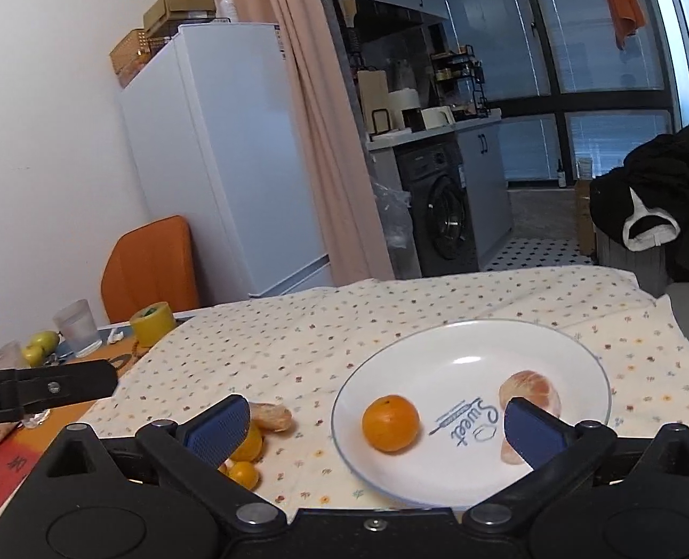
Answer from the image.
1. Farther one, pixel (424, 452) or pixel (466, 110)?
Pixel (466, 110).
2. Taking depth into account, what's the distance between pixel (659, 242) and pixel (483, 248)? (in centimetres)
148.4cm.
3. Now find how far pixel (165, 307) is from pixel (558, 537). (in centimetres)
69.8cm.
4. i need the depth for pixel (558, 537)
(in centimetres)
4.3cm.
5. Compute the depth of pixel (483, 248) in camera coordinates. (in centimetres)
232.1cm.
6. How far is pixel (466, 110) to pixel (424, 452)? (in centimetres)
258.8cm.
